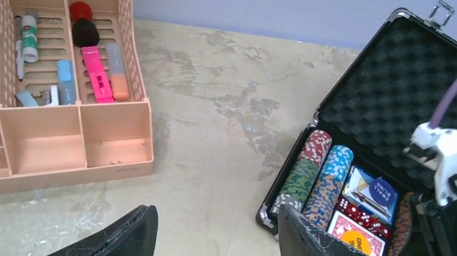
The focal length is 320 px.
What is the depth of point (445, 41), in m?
0.410
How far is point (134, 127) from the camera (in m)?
0.442
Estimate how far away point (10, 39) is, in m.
0.452
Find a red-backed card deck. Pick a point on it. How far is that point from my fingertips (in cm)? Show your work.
Where the fingertips would meet: at (216, 211), depth: about 14.8 cm
Red-backed card deck: at (346, 230), depth: about 47.7 cm
Ahead = object depth - fingertip depth = 47.7 - 14.8 = 32.9 cm
Right of the fingertips: about 17.6 cm
Down from the fingertips: about 8.5 cm
Distance = sqrt(ahead^2 + right^2 + down^2) = sqrt(32.9^2 + 17.6^2 + 8.5^2) = 38.3 cm
